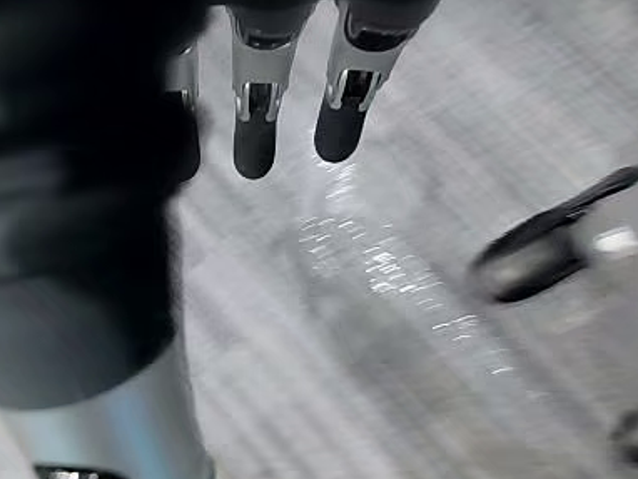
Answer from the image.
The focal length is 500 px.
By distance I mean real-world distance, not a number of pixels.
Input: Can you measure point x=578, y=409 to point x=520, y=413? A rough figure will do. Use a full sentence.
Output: Point x=578, y=409 and point x=520, y=413 sit about 0.05m from each other.
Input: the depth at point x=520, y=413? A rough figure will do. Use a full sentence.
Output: In camera coordinates, point x=520, y=413 has a depth of 0.58m.
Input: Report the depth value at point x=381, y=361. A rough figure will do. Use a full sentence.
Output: The distance from the camera to point x=381, y=361 is 0.59m.
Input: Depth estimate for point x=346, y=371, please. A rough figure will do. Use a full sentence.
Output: From the lens, point x=346, y=371 is about 0.59m away.
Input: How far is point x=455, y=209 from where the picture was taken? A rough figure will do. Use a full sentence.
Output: From the look of it, point x=455, y=209 is 0.60m from the camera.
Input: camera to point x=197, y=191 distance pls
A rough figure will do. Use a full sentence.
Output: The distance from the camera to point x=197, y=191 is 0.62m.
